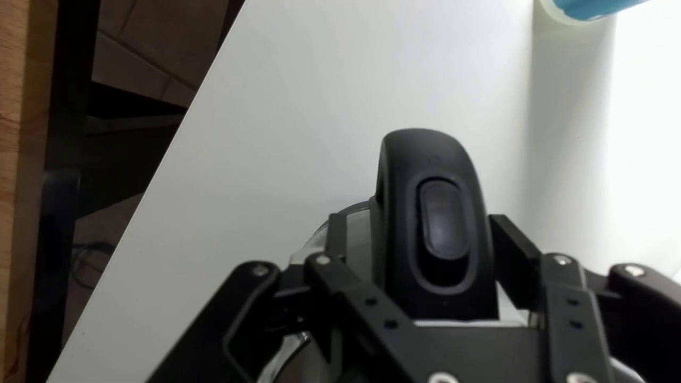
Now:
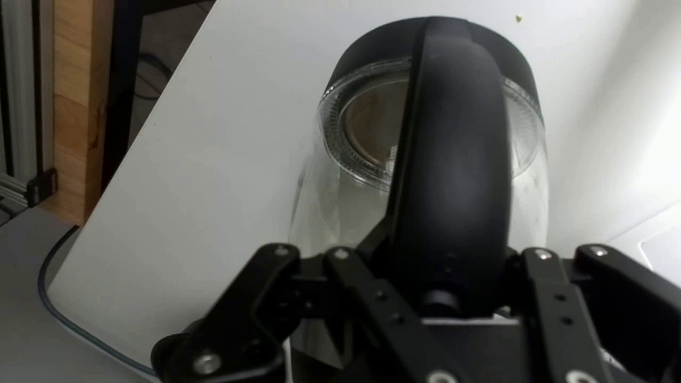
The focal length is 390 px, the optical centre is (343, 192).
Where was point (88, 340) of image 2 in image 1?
out of view
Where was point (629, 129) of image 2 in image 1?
[568, 245]
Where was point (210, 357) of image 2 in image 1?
on the gripper
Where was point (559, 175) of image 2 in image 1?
hidden
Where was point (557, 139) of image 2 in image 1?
hidden
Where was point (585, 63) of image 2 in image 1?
[504, 193]
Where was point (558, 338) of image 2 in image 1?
on the gripper
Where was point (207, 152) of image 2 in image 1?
[145, 352]
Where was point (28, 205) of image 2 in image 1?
out of view
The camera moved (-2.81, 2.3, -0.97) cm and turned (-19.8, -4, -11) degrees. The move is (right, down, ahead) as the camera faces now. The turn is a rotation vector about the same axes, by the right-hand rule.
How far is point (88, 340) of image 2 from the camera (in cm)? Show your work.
Same point in image 1: out of view, so can't triangulate
Depth by eye ≈ 60.5 cm
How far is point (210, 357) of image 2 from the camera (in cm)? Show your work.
Same point in image 1: it moves with the camera, so can't triangulate
Depth by eye ≈ 8.2 cm
